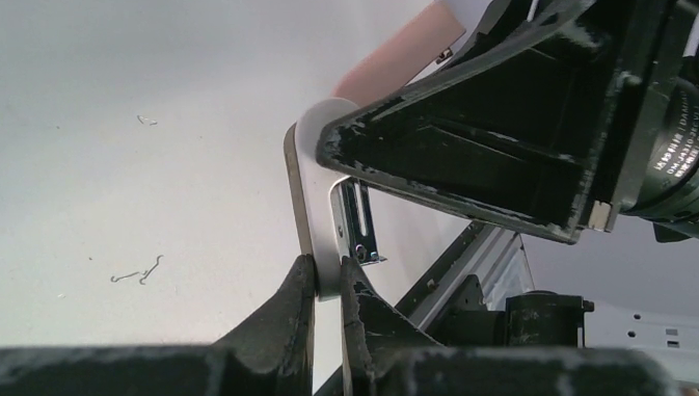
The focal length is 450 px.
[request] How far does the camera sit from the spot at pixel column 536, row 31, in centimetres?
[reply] 14.1 centimetres.
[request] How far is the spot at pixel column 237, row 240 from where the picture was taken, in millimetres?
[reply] 316 millimetres.
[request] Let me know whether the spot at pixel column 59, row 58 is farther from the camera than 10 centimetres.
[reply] Yep.
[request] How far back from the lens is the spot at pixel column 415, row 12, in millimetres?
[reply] 598 millimetres.
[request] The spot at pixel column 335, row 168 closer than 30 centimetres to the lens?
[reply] Yep.
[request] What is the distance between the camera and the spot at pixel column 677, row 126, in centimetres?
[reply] 16.3 centimetres.
